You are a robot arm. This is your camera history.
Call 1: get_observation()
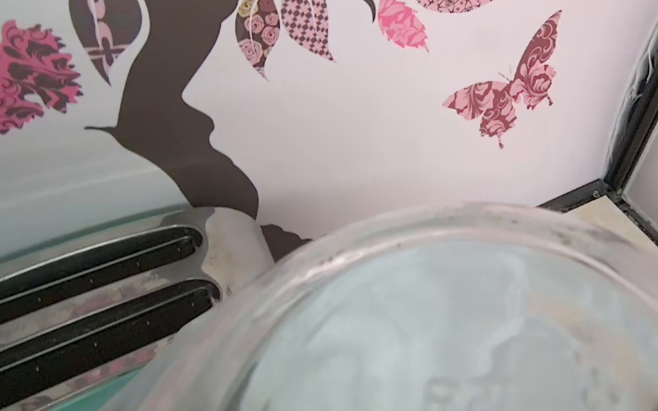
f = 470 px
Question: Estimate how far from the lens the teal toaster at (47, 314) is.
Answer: Estimated at 36.7 centimeters.

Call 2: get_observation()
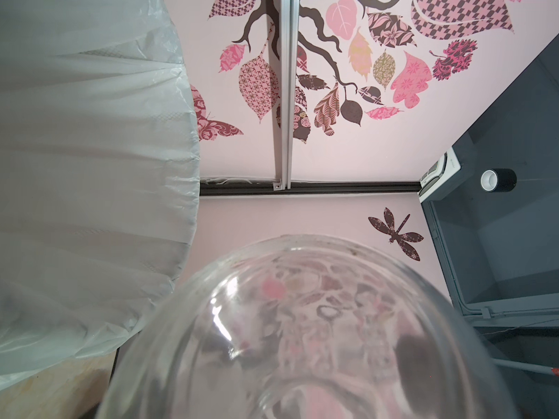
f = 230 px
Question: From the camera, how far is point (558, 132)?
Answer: Roughly 193.1 centimeters.

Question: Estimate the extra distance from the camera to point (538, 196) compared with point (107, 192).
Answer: Looks like 186.6 centimeters.

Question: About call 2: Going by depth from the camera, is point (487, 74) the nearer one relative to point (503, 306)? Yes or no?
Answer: yes

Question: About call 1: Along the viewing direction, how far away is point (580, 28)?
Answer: Its depth is about 50.8 centimeters.

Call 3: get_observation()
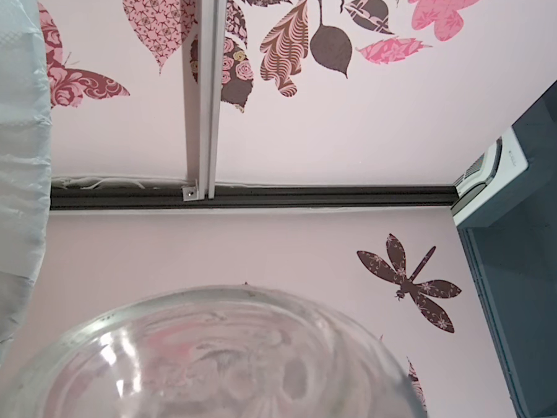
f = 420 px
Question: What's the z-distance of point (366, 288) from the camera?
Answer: Close to 83.5 centimeters.

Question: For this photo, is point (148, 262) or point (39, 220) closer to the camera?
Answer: Going with point (39, 220).

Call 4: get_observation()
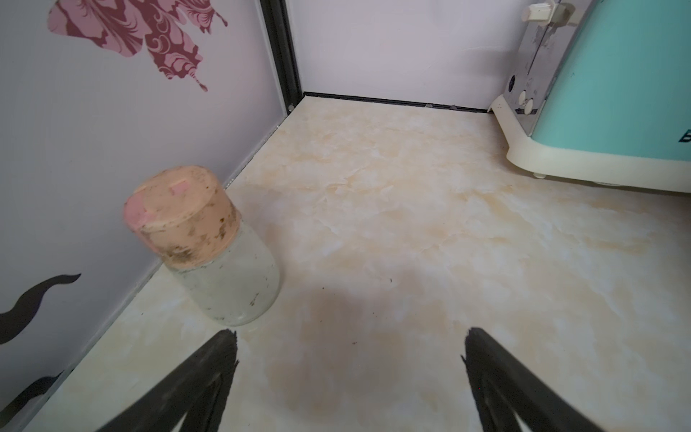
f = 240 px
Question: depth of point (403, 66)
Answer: Close to 39.4 centimeters.

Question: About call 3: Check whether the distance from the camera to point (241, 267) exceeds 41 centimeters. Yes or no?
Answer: yes

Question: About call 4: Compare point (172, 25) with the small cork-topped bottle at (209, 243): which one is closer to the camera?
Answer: Closer: the small cork-topped bottle at (209, 243)

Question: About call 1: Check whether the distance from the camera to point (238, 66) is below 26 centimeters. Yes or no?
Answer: no

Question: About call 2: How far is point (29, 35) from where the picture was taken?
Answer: Around 20.8 centimeters.

